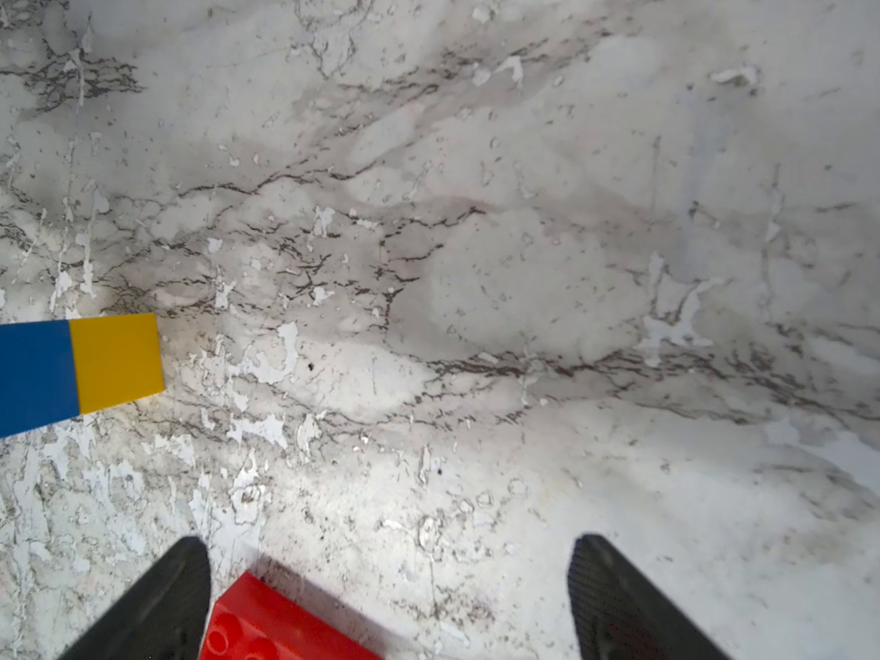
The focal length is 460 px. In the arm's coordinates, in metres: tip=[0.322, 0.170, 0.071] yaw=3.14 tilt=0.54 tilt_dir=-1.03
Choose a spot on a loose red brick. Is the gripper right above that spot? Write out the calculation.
Loose red brick: at (287, 656)
Where the gripper would land: (436, 461)
Error right in the picture ≈ -0.050 m
Error up in the picture ≈ -0.065 m
Picture right, in the arm's axes = (cos(yaw), sin(yaw)) = (cos(3.14), sin(3.14)) = (-1.000, 0.002)
Picture up, in the arm's axes = (-sin(yaw), cos(yaw)) = (-0.002, -1.000)
Move = error right × picture right + error up × picture up = -0.050 × (-1.000, 0.002) + (-0.065) × (-0.002, -1.000) = (0.050, 0.065) m
Target = tip + move = (0.322, 0.170) + (0.050, 0.065) = (0.372, 0.235) m
Length of the move = √(0.050² + 0.065²) = 0.082 m
Lined up (within 0.02 m)? 0.082 ≥ 0.02, so no
